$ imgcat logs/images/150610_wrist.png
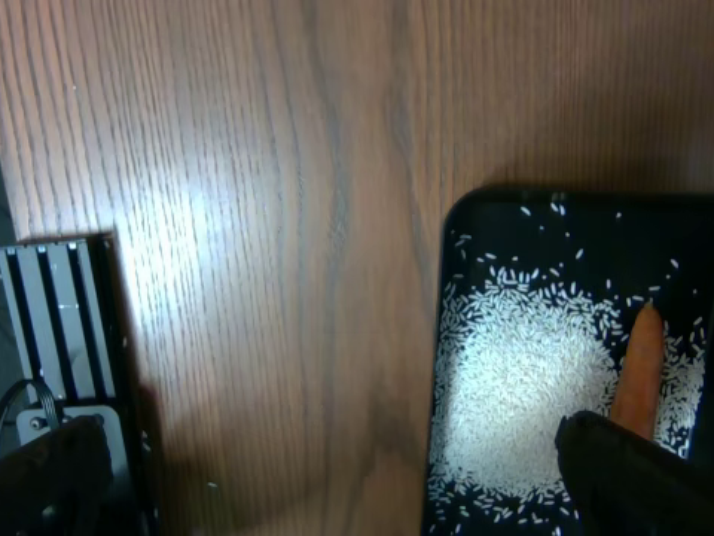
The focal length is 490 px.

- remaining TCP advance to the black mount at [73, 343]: 18.5 centimetres
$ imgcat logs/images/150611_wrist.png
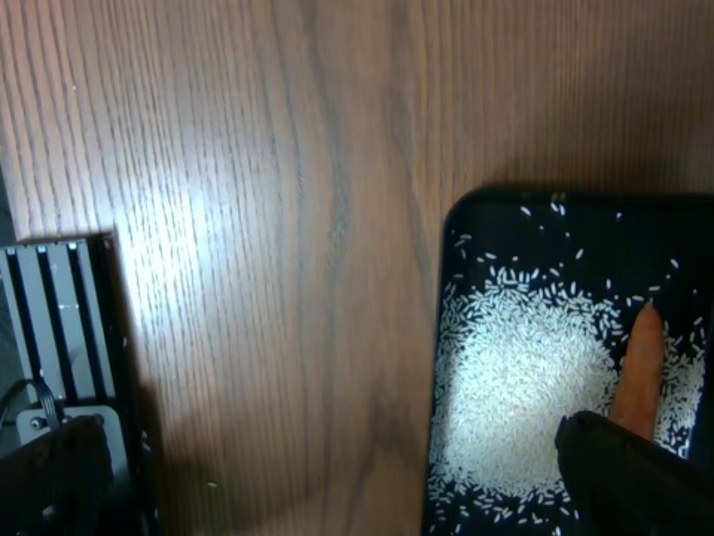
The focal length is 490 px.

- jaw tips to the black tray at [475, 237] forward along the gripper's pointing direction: 20.2 centimetres
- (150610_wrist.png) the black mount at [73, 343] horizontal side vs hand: left
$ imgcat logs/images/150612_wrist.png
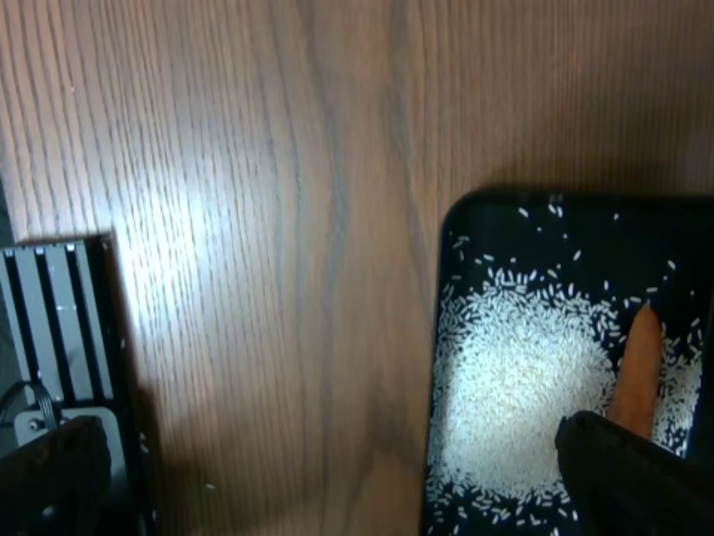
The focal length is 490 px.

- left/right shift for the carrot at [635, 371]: right: 18.5 centimetres
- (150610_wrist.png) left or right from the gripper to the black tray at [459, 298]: right
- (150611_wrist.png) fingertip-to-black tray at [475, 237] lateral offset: right: 8.9 centimetres
